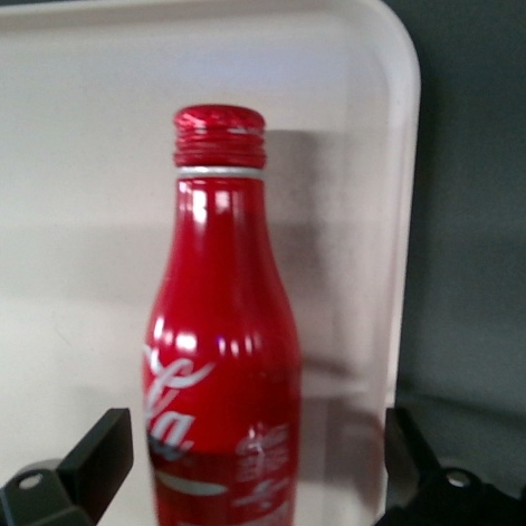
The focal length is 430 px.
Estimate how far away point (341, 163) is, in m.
0.151
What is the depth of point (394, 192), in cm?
14.8
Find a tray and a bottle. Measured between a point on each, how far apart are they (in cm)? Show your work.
Tray: pixel (30, 168), depth ≈ 18.3 cm
Bottle: pixel (220, 367), depth ≈ 12.2 cm
Gap in the image plane ≈ 11.5 cm
Depth gap = 18.3 − 12.2 = 6.1 cm
Straight-line distance = √(gap in the image plane² + depth gap²) = √(11.5² + 6.1²) = 13.0 cm
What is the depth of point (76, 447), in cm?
11.3
